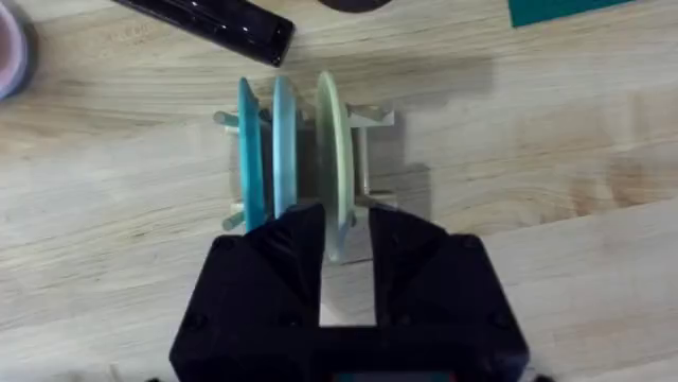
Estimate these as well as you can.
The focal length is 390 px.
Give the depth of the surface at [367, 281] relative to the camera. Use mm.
316 millimeters
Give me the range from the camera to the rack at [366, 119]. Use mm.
286 millimeters
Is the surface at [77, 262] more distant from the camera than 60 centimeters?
no
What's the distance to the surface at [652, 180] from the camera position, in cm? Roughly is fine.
31 centimeters
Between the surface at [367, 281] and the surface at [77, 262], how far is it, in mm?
232 millimeters
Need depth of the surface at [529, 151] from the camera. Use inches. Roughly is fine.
12 inches
